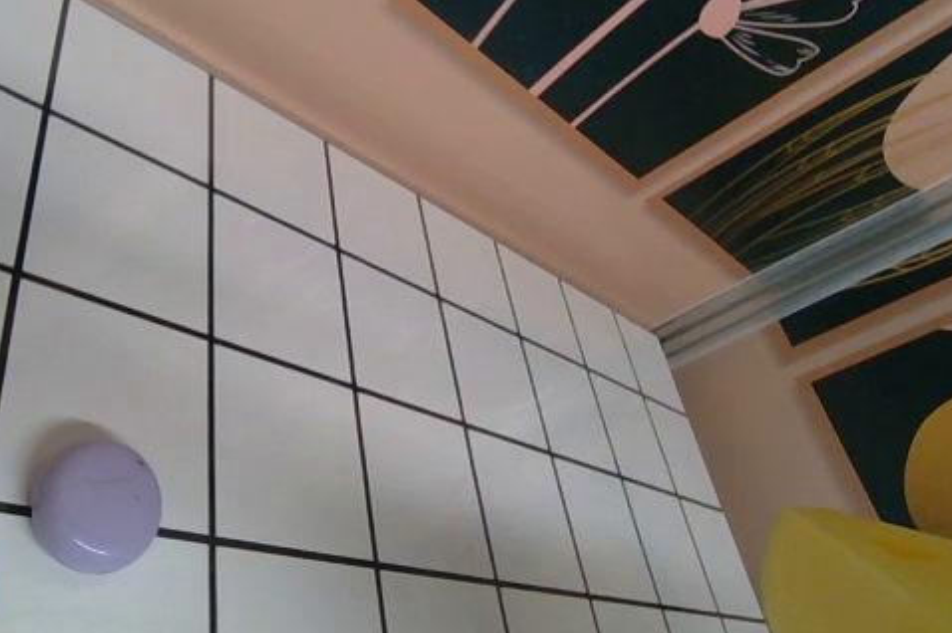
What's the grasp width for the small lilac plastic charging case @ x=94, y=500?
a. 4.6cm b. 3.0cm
a. 4.6cm
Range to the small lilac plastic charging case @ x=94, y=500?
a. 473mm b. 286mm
b. 286mm
